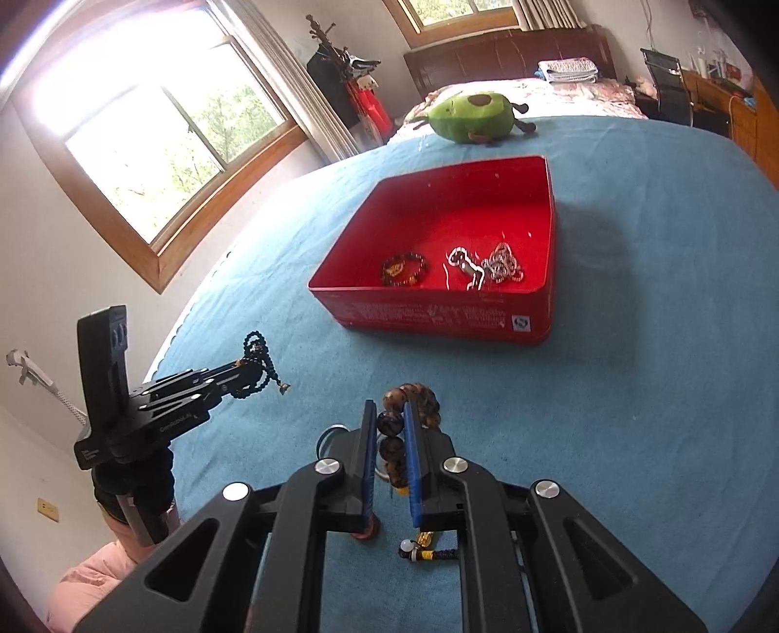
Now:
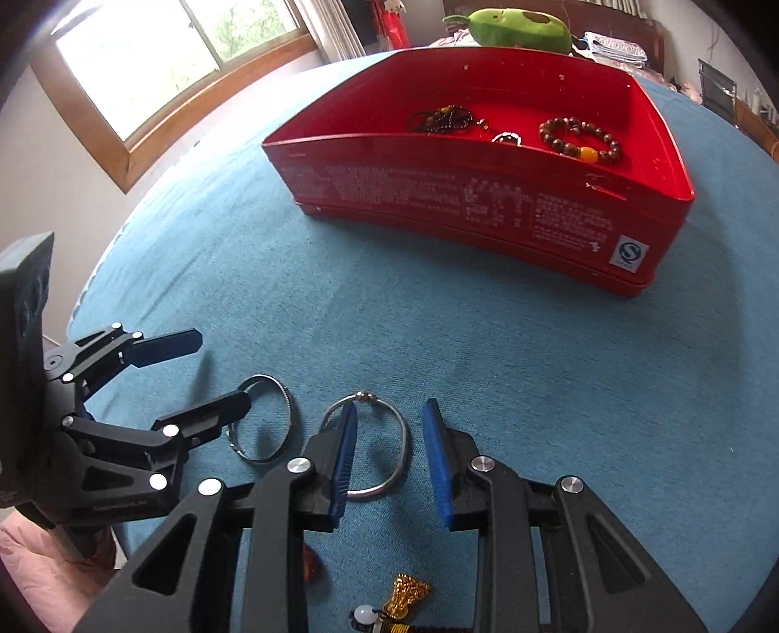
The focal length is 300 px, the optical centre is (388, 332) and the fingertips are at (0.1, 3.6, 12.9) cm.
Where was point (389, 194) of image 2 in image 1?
[391, 315]
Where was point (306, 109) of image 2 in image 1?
[329, 256]
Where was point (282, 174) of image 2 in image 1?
[323, 305]
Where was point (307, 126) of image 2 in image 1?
[334, 273]
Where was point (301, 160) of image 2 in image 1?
[335, 299]
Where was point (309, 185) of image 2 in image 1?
[342, 311]
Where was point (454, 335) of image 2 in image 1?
[436, 389]
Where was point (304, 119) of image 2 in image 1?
[330, 266]
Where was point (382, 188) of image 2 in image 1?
[386, 313]
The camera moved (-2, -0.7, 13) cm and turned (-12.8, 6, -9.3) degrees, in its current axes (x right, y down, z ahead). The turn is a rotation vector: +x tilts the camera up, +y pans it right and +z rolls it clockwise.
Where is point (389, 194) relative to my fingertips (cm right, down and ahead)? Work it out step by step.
Match in image 1: (391, 315)
Lens distortion: too large to triangulate
Depth ≈ 15.3 cm
Right of the camera ≈ 0.0 cm
Down from the camera ≈ -7.6 cm
From the fingertips = (right, down, depth) - fingertips = (0.0, -7.6, 15.3) - (0.1, 3.6, 12.9) = (-0.1, -11.2, 2.4) cm
Between the fingers? no
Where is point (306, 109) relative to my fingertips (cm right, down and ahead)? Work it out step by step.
Match in image 1: (329, 256)
Lens distortion: too large to triangulate
Depth ≈ 17.9 cm
Right of the camera ≈ -6.4 cm
Down from the camera ≈ -17.3 cm
From the fingertips = (right, down, depth) - fingertips = (-6.4, -17.3, 17.9) - (0.1, 3.6, 12.9) = (-6.5, -20.9, 5.0) cm
Between the fingers? no
